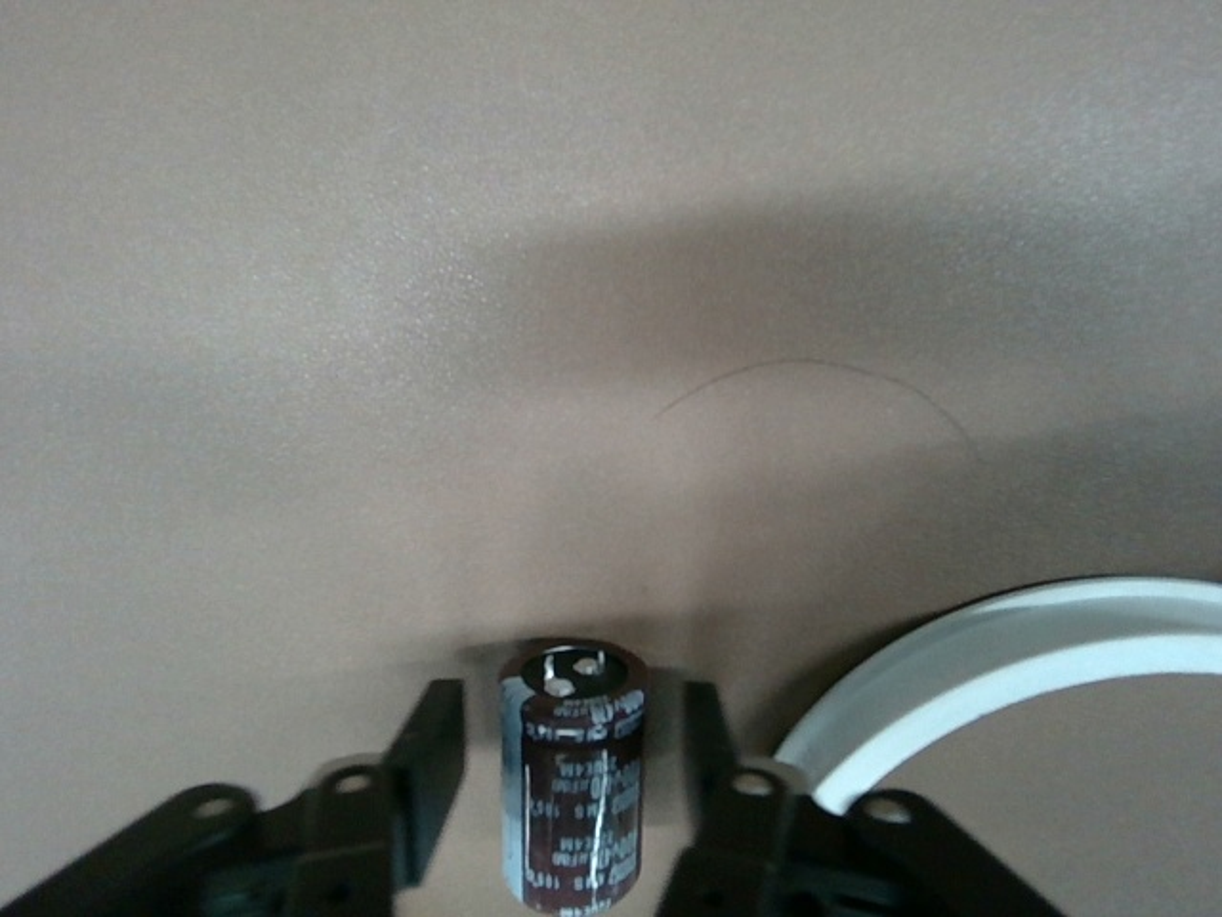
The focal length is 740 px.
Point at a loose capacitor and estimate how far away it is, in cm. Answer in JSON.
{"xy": [575, 774], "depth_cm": 13.7}
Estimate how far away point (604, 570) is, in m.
0.158
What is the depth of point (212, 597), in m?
0.165
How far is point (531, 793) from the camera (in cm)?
14.0
